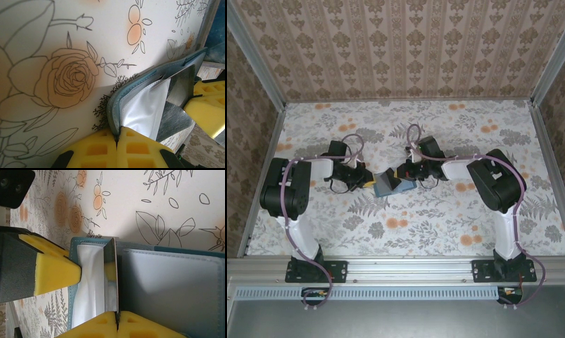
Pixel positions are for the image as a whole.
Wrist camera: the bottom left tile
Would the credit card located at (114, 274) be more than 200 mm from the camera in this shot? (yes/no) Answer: No.
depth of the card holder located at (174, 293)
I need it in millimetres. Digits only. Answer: 76
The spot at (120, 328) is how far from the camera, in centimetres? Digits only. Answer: 7.2
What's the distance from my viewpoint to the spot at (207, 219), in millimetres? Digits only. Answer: 77
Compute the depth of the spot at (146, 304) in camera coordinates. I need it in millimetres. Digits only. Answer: 90
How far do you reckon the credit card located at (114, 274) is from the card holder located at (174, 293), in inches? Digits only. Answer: 1.4
